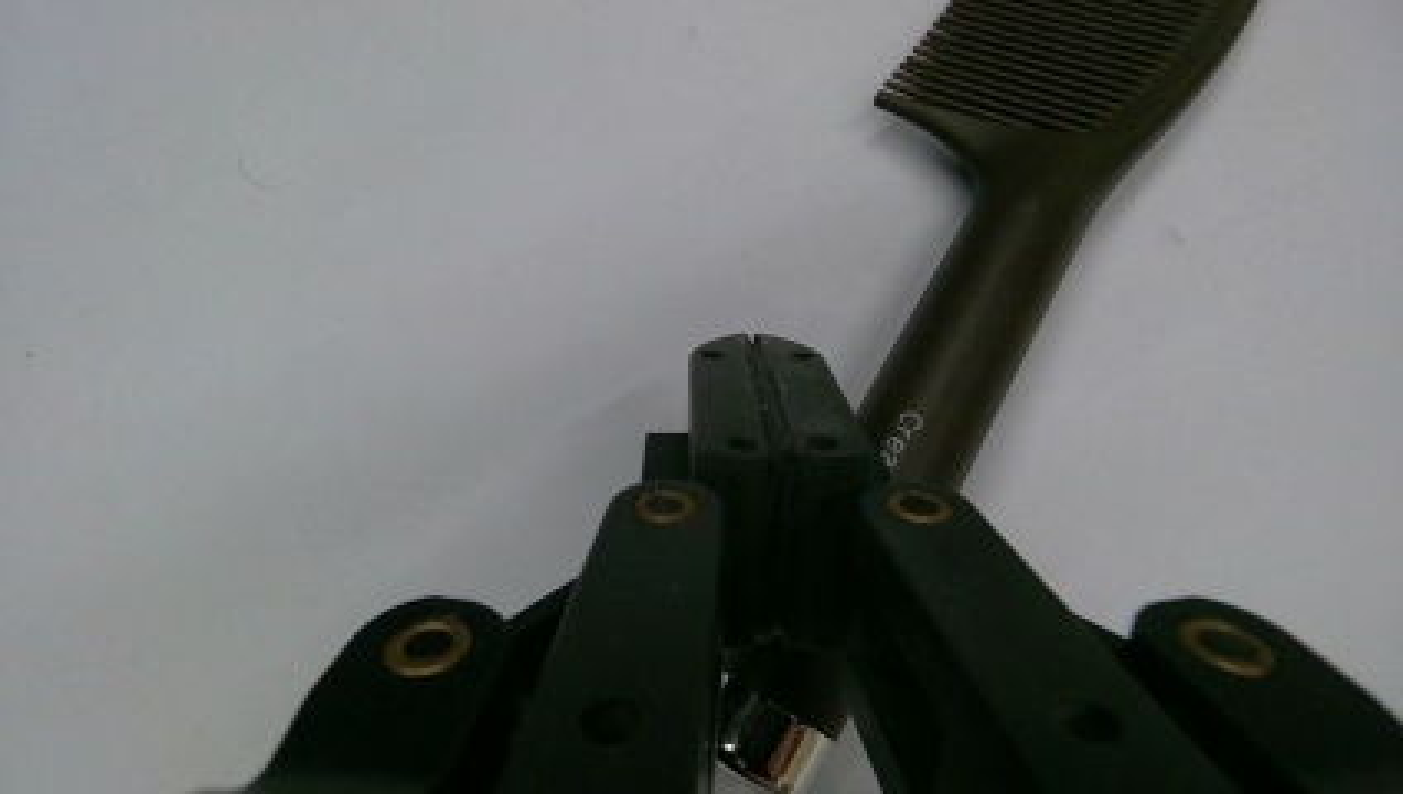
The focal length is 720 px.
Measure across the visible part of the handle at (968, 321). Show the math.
Physical size ≈ 1.8 cm
Edge pixels: (922, 298), (1022, 348)
Apparent size = √((1022 - 922)² + (348 - 298)²) = 112 px
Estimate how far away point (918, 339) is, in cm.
10.8
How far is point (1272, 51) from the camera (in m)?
0.139
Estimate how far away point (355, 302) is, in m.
0.141
